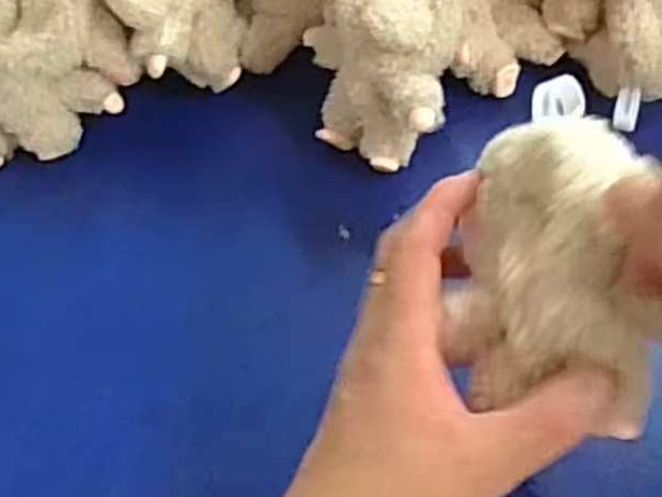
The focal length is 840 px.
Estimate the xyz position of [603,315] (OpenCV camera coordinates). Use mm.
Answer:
(96, 23, 294)

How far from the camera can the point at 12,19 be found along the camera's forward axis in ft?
1.508

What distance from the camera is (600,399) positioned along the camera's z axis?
0.963ft

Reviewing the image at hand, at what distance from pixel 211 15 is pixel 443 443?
299mm

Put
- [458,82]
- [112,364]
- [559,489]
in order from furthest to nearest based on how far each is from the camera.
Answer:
[458,82]
[112,364]
[559,489]

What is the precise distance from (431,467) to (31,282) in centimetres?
26.4

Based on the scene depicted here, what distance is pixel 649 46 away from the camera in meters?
0.454

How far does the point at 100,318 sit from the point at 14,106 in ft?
0.416

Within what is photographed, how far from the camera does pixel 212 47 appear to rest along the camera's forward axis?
487mm

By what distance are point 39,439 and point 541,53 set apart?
1.143ft

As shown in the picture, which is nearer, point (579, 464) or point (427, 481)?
point (427, 481)

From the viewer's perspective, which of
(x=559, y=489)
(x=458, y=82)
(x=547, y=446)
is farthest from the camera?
(x=458, y=82)

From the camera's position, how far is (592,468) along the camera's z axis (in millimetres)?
376

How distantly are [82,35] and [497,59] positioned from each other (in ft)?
0.779

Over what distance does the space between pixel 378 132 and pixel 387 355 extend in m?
0.176

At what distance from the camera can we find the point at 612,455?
0.377 m

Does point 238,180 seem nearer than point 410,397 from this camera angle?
No

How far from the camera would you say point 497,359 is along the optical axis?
0.323m

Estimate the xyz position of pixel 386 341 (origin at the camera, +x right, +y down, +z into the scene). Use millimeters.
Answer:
(21, 34, 312)

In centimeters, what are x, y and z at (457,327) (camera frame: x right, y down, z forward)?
(5.0, 3.1, 33.2)

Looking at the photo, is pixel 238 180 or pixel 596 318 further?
pixel 238 180

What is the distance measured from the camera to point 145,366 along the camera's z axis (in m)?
0.436

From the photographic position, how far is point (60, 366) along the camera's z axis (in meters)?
0.434
